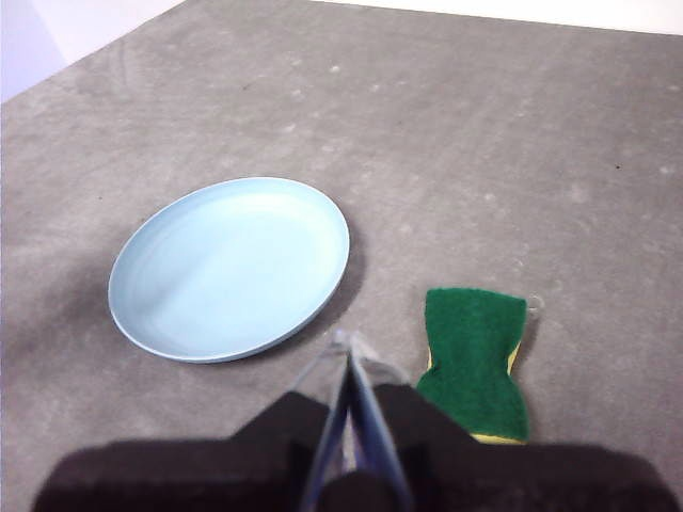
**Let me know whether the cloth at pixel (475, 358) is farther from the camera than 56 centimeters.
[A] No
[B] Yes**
[A] No

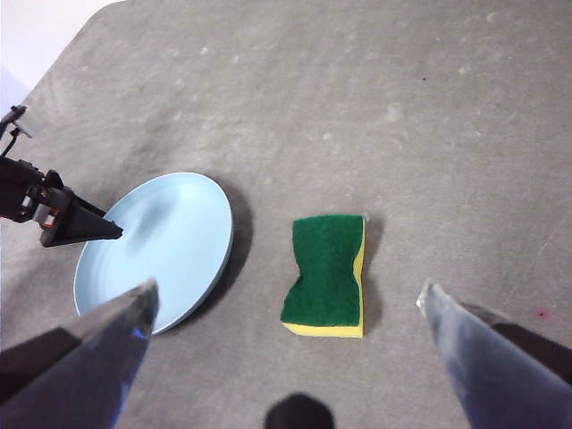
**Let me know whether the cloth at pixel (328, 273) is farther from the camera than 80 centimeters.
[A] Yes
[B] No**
[B] No

